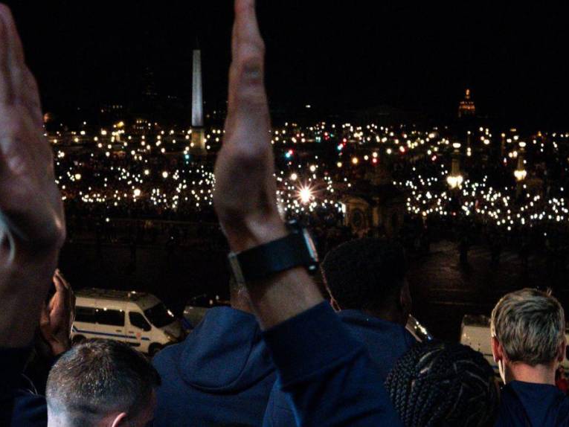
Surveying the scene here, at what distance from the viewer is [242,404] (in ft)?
9.69

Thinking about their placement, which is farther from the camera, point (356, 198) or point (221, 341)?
point (356, 198)

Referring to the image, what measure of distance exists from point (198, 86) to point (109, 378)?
2824 inches

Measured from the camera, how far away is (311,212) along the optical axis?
1240 inches

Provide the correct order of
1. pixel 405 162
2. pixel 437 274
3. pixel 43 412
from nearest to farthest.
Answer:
pixel 43 412
pixel 437 274
pixel 405 162

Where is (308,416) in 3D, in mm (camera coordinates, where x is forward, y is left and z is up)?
(1237, -45, -386)

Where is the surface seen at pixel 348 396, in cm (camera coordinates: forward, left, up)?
(123, -12, -35)

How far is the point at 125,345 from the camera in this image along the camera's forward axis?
2467mm

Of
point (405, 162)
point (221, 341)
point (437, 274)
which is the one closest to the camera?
point (221, 341)

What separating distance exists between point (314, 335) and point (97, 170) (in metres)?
50.5

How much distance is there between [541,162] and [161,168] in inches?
1443

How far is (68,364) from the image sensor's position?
2317 mm

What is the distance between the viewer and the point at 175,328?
1579 centimetres

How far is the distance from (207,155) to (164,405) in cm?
7261

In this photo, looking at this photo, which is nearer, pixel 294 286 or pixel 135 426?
pixel 294 286

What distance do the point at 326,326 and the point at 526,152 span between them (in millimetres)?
76177

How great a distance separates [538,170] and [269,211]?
49699 mm

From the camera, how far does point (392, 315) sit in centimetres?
328

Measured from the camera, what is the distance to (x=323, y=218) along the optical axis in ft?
99.6

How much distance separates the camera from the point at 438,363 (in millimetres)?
2032

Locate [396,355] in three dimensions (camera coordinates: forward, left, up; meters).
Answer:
(2.70, -0.47, -0.59)

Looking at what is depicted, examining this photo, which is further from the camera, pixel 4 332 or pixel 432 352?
pixel 432 352

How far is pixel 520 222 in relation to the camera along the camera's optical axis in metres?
30.7
